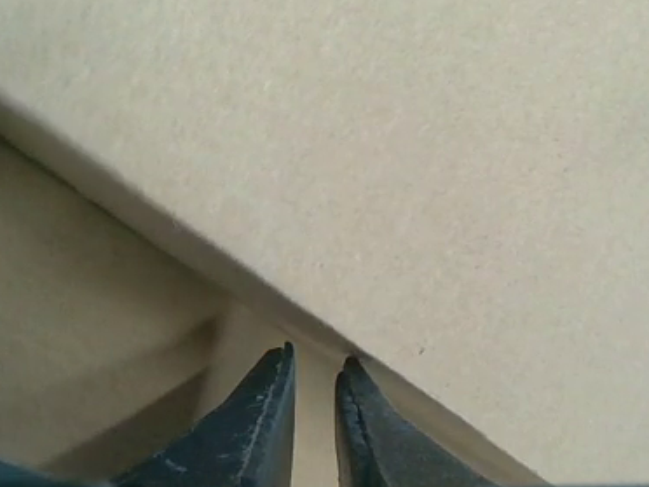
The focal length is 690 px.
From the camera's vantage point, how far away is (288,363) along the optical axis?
0.137 meters

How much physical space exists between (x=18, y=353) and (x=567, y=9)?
0.448 feet

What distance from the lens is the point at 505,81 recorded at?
138 millimetres

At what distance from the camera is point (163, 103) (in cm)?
10.7

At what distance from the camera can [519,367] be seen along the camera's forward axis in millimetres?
160

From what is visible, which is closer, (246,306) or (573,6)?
(573,6)

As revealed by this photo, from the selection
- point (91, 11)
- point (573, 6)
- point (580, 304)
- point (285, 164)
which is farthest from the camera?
point (580, 304)

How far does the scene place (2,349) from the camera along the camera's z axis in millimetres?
143

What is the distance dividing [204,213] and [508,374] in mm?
85

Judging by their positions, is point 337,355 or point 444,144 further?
point 337,355

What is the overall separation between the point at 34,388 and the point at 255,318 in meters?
0.056

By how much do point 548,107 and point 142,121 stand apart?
0.086 m

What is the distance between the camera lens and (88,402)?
15.6cm

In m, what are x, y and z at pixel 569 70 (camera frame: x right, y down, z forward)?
(0.052, -0.037, 0.148)

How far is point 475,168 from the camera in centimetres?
13.9

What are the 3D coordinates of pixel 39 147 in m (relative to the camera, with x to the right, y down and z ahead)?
(-0.049, -0.016, 0.118)

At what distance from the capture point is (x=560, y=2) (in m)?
0.142

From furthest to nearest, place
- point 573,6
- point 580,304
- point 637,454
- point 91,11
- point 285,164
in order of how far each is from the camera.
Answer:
point 637,454, point 580,304, point 573,6, point 285,164, point 91,11

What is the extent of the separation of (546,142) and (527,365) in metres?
0.052

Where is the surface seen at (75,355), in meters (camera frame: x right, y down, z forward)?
(-0.056, 0.025, 0.153)

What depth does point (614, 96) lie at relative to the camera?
15.8 cm

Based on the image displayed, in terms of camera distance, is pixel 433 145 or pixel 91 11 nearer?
pixel 91 11

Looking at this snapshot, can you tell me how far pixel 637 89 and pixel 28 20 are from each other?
5.21 inches
